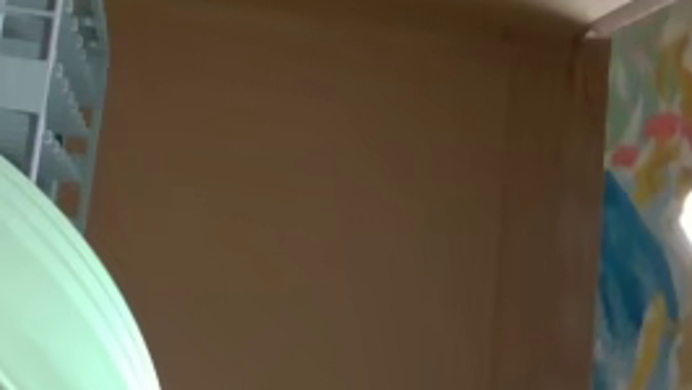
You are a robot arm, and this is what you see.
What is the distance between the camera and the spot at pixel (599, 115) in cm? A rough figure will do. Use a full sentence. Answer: The range from the camera to the spot at pixel (599, 115) is 117 cm.
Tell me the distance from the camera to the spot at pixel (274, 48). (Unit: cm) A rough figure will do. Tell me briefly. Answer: The spot at pixel (274, 48) sits 108 cm from the camera.
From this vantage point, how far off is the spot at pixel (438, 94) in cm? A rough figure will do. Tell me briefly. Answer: The depth of the spot at pixel (438, 94) is 112 cm.
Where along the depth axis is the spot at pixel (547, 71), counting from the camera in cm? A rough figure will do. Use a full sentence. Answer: The spot at pixel (547, 71) appears at a camera distance of 115 cm.
